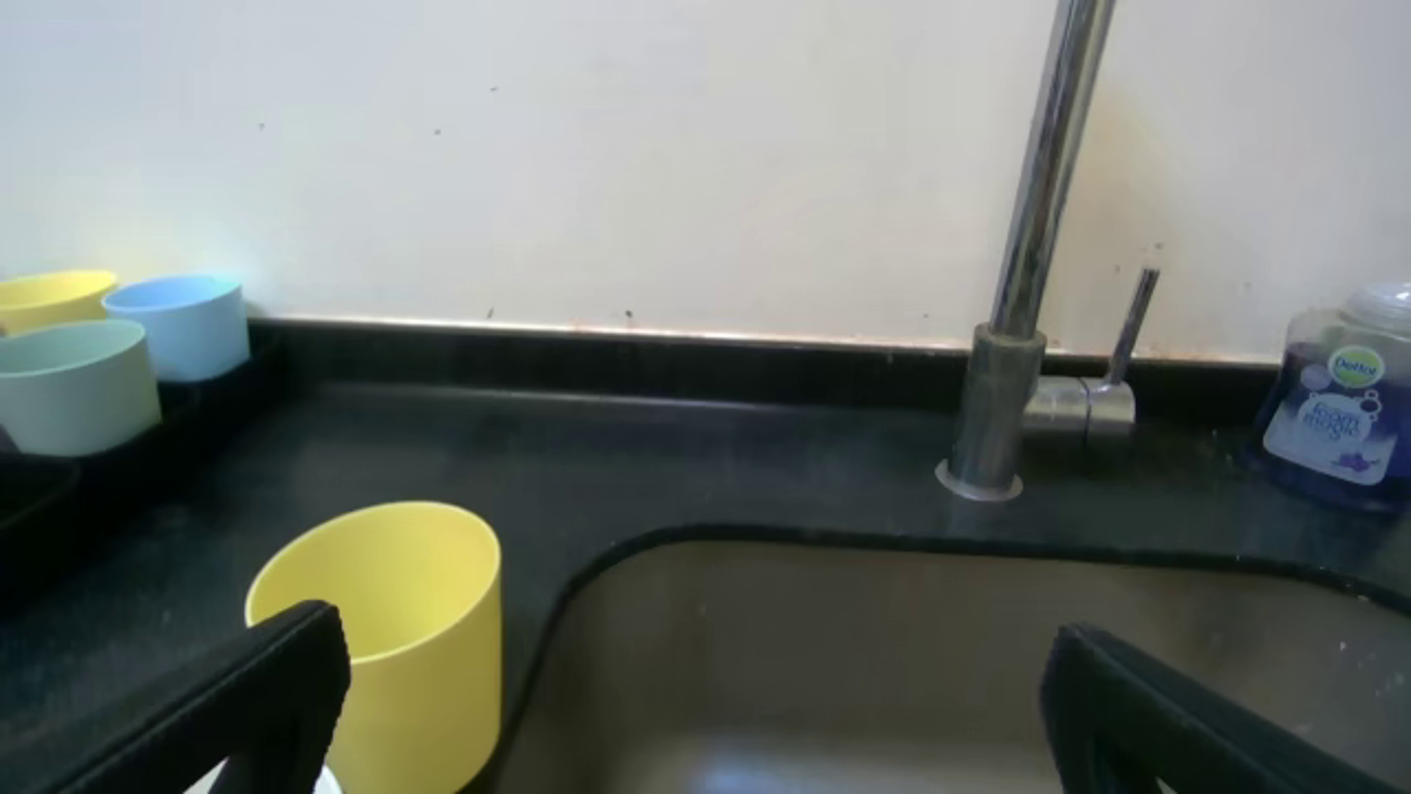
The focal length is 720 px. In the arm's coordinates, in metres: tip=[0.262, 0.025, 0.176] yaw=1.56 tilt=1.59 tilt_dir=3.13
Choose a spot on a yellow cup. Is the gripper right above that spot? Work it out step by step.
Yellow cup: pixel (400, 561)
Spot straight below the gripper: below the picture
Error right in the picture ~ -0.113 m
Error up in the picture ~ 0.129 m
Picture right, in the arm's axes = (cos(yaw), sin(yaw)) = (cos(1.56), sin(1.56)) = (0.011, 1.000)
Picture up, in the arm's axes = (-sin(yaw), cos(yaw)) = (-1.000, 0.011)
Move = error right * picture right + error up * picture up = -0.113 * (0.011, 1.000) + 0.129 * (-1.000, 0.011) = (-0.130, -0.112) m
New position = tip + move = (0.262, 0.025) + (-0.130, -0.112) = (0.132, -0.087) m
Length of the move = sqrt((-0.130)**2 + (-0.112)**2) = 0.172 m
Lined up (within 0.02 m)? 0.172 >= 0.02, so no
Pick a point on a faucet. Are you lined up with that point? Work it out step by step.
Faucet: pixel (1017, 400)
Spot straight below the gripper: below the picture
Error right in the picture ~ 0.159 m
Error up in the picture ~ 0.270 m
Picture right, in the arm's axes = (cos(yaw), sin(yaw)) = (cos(1.56), sin(1.56)) = (0.011, 1.000)
Picture up, in the arm's axes = (-sin(yaw), cos(yaw)) = (-1.000, 0.011)
Move = error right * picture right + error up * picture up = 0.159 * (0.011, 1.000) + 0.270 * (-1.000, 0.011) = (-0.268, 0.162) m
New position = tip + move = (0.262, 0.025) + (-0.268, 0.162) = (-0.006, 0.187) m
Length of the move = sqrt((-0.268)**2 + 0.162**2) = 0.313 m
Lined up (within 0.02 m)? 0.313 >= 0.02, so no
